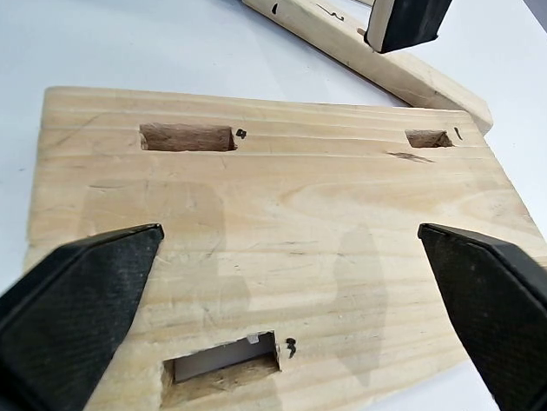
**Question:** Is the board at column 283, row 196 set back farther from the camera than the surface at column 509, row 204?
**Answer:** nope

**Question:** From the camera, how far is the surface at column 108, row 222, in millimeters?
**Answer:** roughly 103 mm

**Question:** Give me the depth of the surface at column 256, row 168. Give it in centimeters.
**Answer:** roughly 12.8 cm

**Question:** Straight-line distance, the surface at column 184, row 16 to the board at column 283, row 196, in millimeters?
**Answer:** roughly 174 mm

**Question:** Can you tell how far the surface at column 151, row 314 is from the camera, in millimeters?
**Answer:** roughly 91 mm

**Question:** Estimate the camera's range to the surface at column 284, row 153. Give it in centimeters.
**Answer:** roughly 13.5 cm

